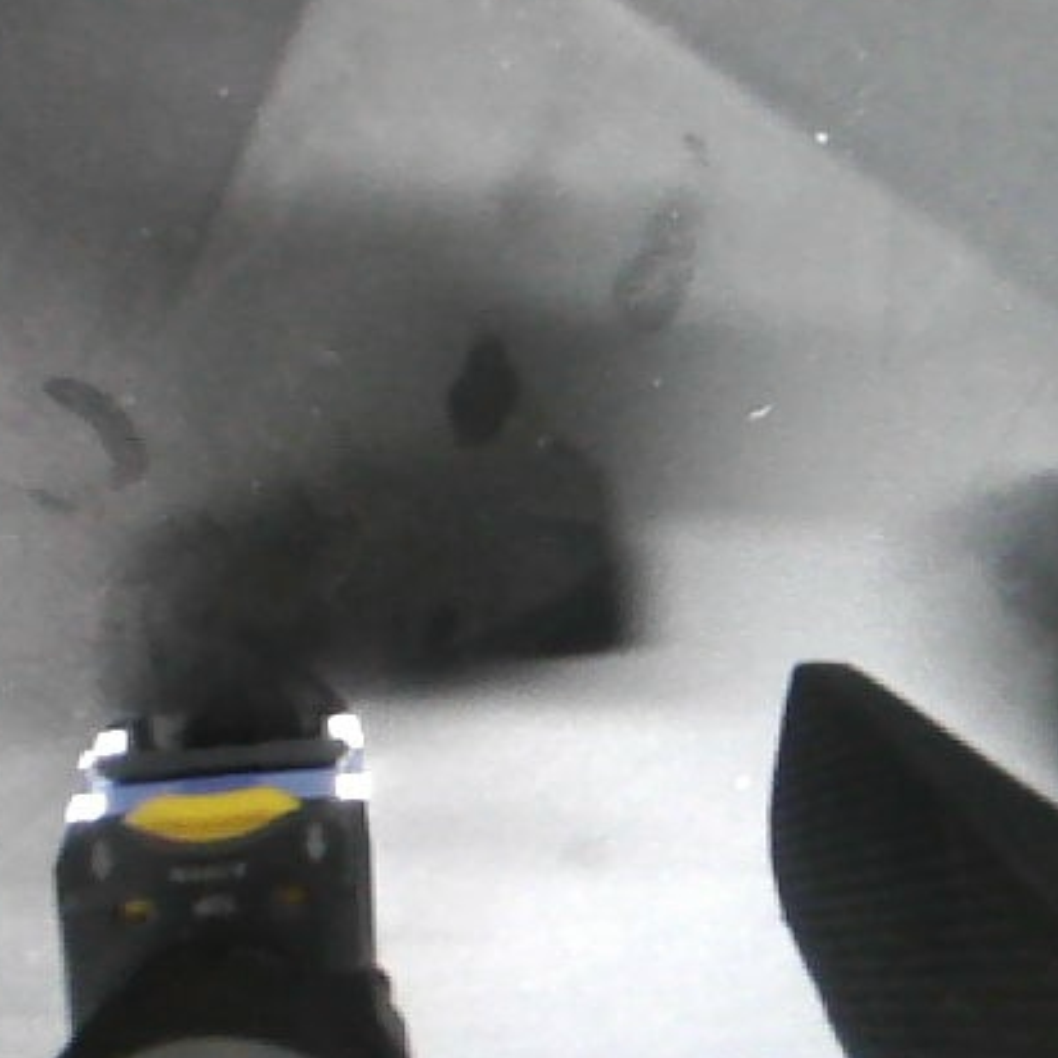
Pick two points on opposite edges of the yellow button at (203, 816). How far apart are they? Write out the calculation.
Physical size: about 1.5 cm
Edges: (127, 824), (298, 808)
Size in pixels = sqrt((298 - 127)^2 + (824 - 808)^2) = 172 px
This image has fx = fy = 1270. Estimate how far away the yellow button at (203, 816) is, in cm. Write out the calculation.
Distance = focal length * physical size / size in pixels = 1270 * 1.5 / 172 = 11.1 cm
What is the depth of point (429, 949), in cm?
15.7
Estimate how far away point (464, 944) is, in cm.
15.7
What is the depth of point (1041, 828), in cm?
8.9
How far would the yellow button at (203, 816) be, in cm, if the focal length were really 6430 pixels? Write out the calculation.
Distance = focal length * physical size / size in pixels = 6430 * 1.5 / 172 = 56.1 cm
